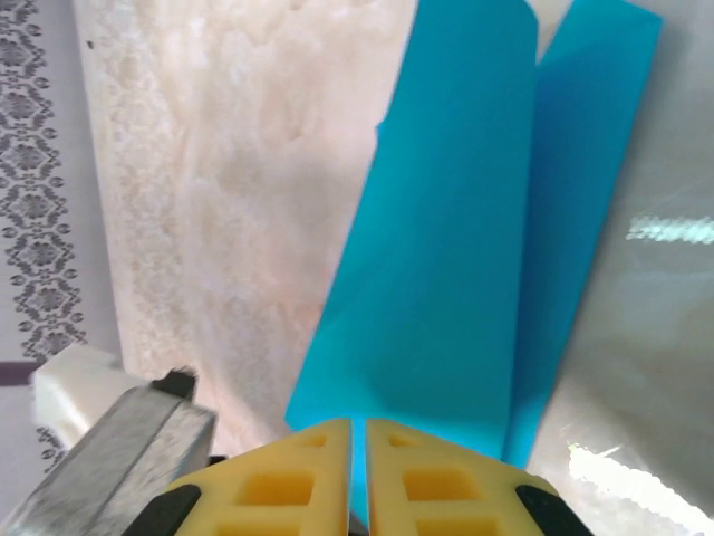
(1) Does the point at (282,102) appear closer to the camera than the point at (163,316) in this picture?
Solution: yes
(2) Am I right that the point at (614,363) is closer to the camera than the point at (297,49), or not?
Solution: yes
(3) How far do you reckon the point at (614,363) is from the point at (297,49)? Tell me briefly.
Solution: Best guess: 14.4 cm.
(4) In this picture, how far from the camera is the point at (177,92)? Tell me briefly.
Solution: Roughly 26.7 cm.
